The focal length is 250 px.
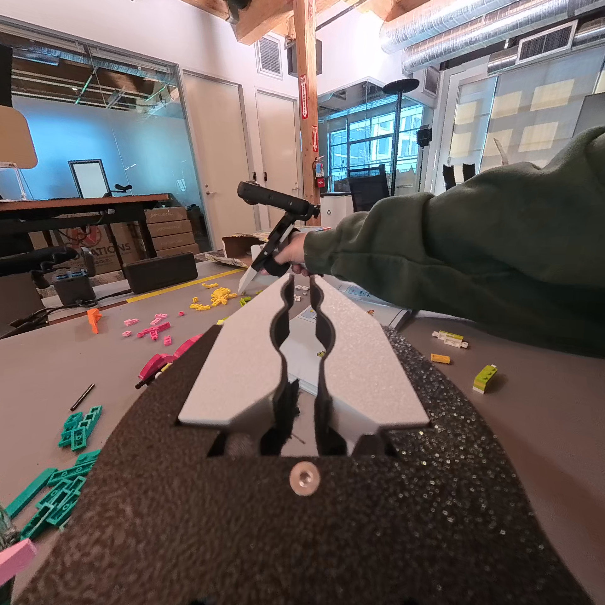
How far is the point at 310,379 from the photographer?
9.39 inches

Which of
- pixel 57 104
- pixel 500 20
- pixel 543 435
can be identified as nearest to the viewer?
pixel 543 435

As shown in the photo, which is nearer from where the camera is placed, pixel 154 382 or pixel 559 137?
pixel 154 382

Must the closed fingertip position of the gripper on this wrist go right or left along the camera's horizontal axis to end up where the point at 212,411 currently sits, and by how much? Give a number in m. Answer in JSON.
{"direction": "left", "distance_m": 0.024}

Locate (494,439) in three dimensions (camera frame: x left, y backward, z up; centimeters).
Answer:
(-4.6, -6.0, -3.3)

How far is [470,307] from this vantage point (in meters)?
0.292

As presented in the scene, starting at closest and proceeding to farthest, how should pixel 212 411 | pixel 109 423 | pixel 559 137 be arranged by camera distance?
pixel 212 411, pixel 109 423, pixel 559 137

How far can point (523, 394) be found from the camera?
209 mm

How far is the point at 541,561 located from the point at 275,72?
5.681 metres

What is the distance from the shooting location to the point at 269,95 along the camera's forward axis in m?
4.296

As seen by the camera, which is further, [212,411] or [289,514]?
[212,411]

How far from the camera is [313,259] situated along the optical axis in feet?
1.285

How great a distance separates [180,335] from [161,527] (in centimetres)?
32.1

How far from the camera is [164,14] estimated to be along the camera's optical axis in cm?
303.7

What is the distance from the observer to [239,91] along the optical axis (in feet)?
12.907

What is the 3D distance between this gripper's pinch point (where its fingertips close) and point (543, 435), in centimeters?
19.9

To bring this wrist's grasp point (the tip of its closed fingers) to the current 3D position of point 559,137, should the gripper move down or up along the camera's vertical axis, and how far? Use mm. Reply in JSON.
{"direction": "up", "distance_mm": 3063}

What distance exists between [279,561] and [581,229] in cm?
31.5

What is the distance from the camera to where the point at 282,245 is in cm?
41.2

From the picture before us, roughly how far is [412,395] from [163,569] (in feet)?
0.206

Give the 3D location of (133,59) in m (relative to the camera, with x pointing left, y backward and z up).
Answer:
(1.981, -2.979, 2.854)

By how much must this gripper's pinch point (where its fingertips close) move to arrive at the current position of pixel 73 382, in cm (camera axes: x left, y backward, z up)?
(23.1, -10.4, -9.6)

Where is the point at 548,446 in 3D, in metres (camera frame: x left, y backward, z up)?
(-0.163, -0.168, -0.095)

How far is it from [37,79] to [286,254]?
4.058 m

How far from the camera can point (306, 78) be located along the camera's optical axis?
10.421 feet

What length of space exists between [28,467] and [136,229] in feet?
13.470

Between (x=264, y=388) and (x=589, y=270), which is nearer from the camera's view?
(x=264, y=388)
